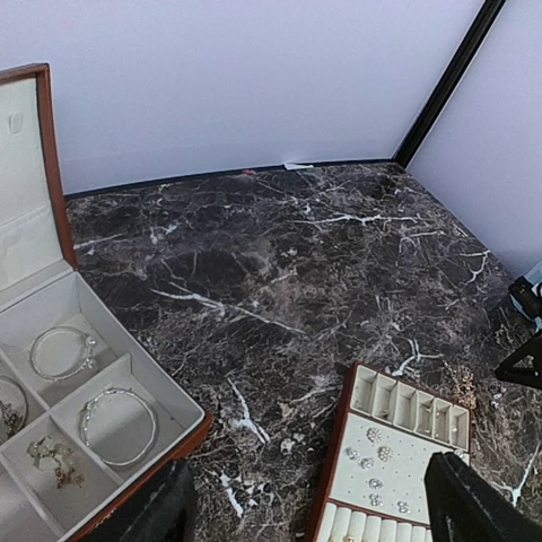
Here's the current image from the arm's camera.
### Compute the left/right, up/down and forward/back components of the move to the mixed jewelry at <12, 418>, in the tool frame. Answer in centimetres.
Left by 23.7 cm, down by 11.6 cm, forward by 10.4 cm

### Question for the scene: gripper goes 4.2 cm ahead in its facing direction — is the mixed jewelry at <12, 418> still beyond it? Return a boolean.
True

